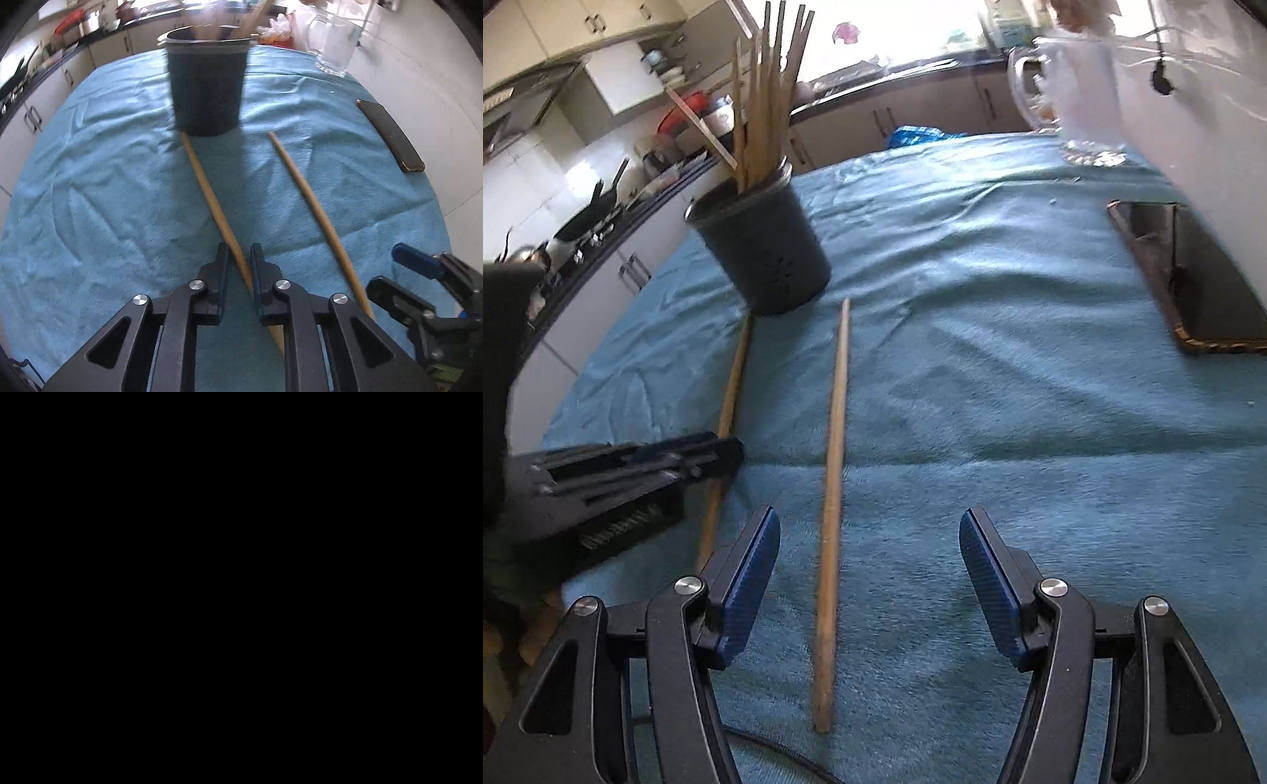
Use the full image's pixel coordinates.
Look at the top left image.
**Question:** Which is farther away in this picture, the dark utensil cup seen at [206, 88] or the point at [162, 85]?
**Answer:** point at [162, 85]

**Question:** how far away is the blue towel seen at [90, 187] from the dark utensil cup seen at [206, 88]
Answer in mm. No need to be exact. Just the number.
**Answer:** 148

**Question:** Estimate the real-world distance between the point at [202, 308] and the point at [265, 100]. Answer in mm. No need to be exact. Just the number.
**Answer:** 240

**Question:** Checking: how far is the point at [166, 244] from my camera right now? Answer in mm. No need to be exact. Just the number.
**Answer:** 128

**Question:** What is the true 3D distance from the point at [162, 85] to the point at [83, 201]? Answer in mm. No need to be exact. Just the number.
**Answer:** 207

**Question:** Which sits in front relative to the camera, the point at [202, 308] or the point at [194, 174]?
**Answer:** point at [202, 308]

